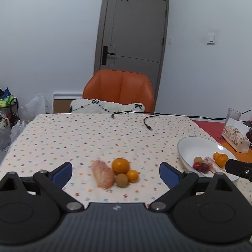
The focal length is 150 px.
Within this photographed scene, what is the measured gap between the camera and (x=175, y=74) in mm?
1513

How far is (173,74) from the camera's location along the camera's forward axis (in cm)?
155.7

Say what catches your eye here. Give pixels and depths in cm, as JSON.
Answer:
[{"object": "brownish round fruit", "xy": [121, 180], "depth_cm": 25.4}, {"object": "orange chair", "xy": [120, 89], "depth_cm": 98.0}, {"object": "white cushion", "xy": [107, 105], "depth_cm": 88.0}]

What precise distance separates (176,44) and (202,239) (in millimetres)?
1799

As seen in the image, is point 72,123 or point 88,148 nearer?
point 88,148

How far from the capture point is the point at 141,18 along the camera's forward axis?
1.435 meters

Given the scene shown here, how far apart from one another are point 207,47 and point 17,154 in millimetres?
1464

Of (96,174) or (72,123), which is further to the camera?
(72,123)

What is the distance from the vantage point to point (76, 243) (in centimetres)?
3.5

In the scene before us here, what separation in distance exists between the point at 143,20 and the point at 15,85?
1798 mm

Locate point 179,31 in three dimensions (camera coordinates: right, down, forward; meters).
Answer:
(0.636, -1.093, 1.340)

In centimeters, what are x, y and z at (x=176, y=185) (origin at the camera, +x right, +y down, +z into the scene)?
(3.1, 3.6, 7.8)

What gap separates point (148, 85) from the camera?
3.016 feet

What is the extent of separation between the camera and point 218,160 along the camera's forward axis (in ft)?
1.093

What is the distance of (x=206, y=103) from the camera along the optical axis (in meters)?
1.109

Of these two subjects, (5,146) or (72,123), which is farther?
(5,146)

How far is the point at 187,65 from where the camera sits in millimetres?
1302

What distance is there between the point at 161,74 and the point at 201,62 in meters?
0.747
